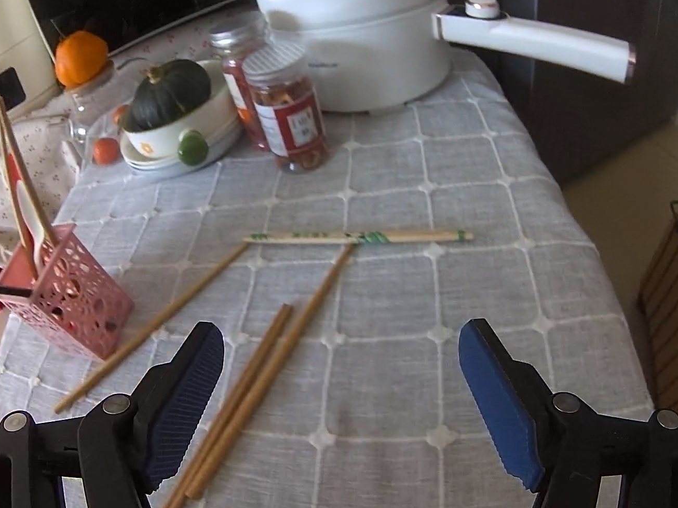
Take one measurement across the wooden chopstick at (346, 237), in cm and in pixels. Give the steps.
Physical size ~ 19.2 cm
Opposite edges: (244, 239), (473, 235)
Size in the image = sqrt((473 - 244)**2 + (239 - 235)**2) = 229 px
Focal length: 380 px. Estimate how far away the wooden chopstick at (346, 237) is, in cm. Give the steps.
Depth = focal length * physical size / size in the image = 380 * 19.2 / 229 = 31.9 cm
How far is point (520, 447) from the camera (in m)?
0.064
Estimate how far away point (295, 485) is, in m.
0.185
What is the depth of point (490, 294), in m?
0.252
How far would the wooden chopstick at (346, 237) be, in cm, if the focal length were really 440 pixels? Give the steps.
Depth = focal length * physical size / size in the image = 440 * 19.2 / 229 = 36.9 cm
